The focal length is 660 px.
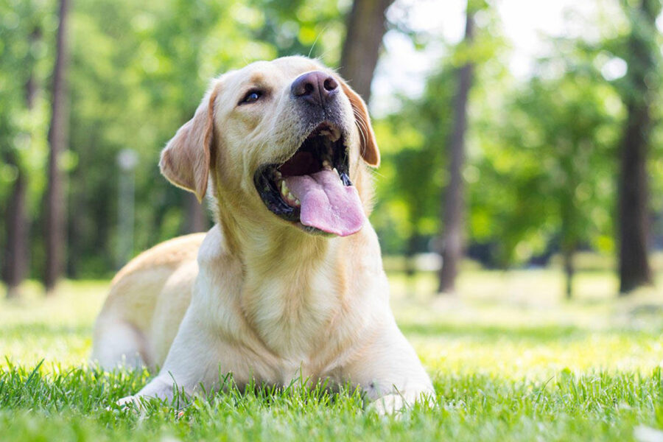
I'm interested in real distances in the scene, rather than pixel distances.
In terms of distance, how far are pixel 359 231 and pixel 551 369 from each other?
175 centimetres

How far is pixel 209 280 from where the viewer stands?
3490 mm

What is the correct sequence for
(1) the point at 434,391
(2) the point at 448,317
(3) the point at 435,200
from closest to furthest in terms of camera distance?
(1) the point at 434,391 → (2) the point at 448,317 → (3) the point at 435,200

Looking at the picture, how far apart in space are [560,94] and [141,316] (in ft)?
66.1

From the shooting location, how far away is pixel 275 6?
1095 centimetres

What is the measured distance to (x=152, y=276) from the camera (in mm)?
5027

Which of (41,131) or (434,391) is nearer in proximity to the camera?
(434,391)

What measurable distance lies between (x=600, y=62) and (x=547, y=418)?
17.2 metres

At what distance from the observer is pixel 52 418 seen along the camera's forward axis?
7.73 ft

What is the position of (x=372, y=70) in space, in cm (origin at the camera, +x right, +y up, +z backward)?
(52, 191, -835)

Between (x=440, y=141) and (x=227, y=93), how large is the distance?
20294 mm

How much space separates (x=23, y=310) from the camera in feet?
45.0

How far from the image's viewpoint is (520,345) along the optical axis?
19.7 ft

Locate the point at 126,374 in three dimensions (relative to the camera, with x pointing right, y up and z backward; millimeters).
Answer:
(-1202, -900, -3861)

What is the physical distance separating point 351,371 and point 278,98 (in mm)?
1425

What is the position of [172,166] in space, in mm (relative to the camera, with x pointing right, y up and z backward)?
(-903, 311, -3730)

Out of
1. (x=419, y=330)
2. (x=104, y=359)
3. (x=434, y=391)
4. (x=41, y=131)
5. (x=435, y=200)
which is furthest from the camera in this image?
(x=435, y=200)

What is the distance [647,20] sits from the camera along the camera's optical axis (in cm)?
1541

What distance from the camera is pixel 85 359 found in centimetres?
474

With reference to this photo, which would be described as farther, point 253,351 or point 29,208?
point 29,208

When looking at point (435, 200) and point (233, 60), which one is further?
point (435, 200)

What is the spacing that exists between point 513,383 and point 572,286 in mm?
22718

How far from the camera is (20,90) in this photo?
17.9 m
